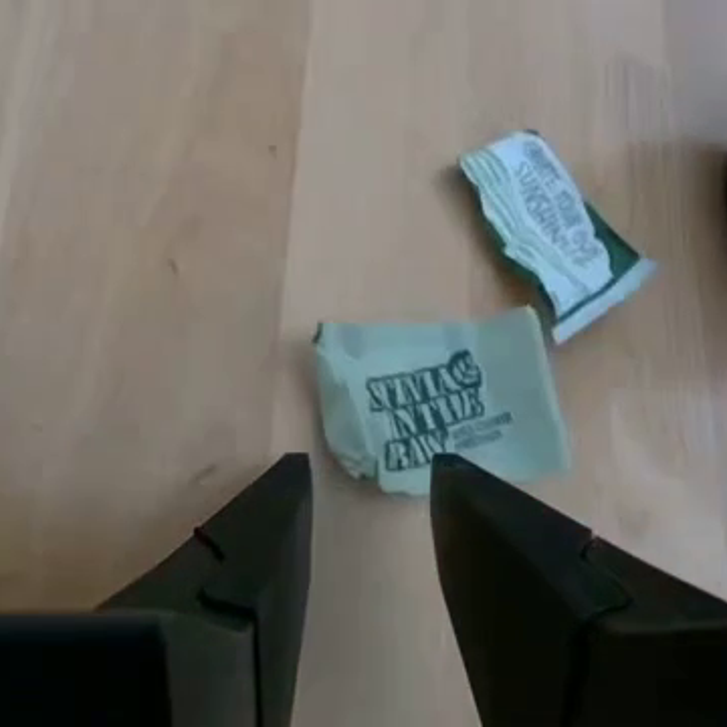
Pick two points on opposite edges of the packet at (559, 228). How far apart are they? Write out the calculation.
True span ≈ 4.8 cm
Opposite edges: (506, 137), (607, 308)
Apparent span = √((607 - 506)² + (308 - 137)²) = 199 px
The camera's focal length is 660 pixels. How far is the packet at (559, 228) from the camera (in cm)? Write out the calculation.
Distance from the camera = focal length × true span / apparent span = 660 × 4.8 / 199 = 15.9 cm
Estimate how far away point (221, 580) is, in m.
0.06
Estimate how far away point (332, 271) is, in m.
0.13
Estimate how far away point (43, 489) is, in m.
0.09
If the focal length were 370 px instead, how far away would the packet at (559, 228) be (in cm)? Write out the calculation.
Distance from the camera = focal length × true span / apparent span = 370 × 4.8 / 199 = 8.9 cm
